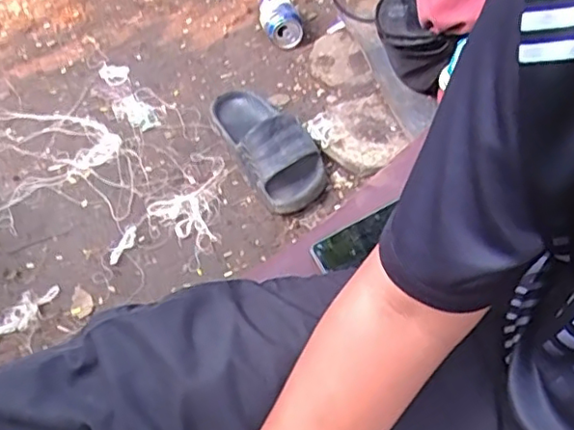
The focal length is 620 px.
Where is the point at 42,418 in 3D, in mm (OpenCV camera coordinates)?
(-208, 174, 528)

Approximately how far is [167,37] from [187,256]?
1.676 feet

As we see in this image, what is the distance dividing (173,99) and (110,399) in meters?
0.639

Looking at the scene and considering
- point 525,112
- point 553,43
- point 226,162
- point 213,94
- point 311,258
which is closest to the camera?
point 553,43

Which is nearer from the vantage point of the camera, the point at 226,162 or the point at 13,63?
the point at 226,162

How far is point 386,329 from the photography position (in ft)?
1.399

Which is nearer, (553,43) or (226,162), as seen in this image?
(553,43)

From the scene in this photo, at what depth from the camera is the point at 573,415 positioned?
0.381 metres

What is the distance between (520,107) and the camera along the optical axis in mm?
294

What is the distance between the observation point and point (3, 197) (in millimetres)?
931

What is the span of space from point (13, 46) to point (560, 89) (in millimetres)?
1154

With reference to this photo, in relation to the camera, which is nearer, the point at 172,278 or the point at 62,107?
the point at 172,278

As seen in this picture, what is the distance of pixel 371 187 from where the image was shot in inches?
28.73

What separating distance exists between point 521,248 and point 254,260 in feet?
1.673

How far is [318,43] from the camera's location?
42.74 inches

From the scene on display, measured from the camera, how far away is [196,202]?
2.926ft

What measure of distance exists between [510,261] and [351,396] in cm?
15.0

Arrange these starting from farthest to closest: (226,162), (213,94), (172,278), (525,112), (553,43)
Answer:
1. (213,94)
2. (226,162)
3. (172,278)
4. (525,112)
5. (553,43)

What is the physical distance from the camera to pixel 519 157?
311 mm

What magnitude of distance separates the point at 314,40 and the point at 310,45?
0.051 feet

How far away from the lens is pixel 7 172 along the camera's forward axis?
97.1 cm

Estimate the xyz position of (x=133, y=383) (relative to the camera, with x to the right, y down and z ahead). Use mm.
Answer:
(-126, 138, 509)

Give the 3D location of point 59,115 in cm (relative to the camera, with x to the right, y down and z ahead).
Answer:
(-39.1, -17.2, 106.2)
